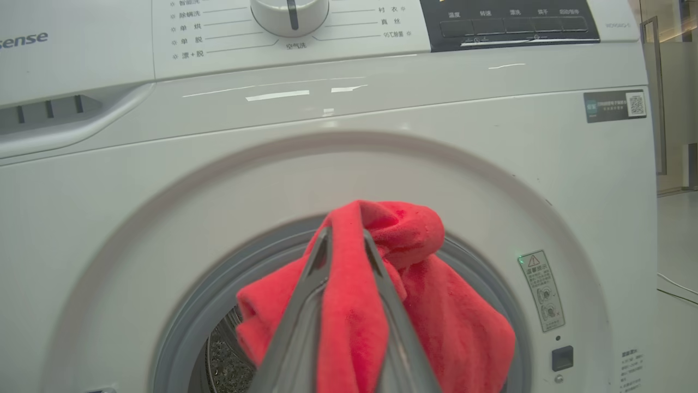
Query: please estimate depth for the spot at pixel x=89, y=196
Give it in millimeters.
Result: Maybe 184 mm.
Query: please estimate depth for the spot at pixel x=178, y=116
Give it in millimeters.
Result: Maybe 194 mm.
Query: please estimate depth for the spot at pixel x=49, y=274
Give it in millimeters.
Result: Maybe 179 mm.
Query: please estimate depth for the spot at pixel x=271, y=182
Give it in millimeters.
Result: Maybe 205 mm.
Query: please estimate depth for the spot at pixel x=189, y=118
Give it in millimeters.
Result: Maybe 195 mm.
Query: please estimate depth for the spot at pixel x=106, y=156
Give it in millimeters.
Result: Maybe 188 mm.
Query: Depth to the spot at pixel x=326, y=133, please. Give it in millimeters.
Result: Close to 204 mm.
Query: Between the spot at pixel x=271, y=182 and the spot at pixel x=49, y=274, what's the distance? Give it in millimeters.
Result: Straight line: 166 mm.
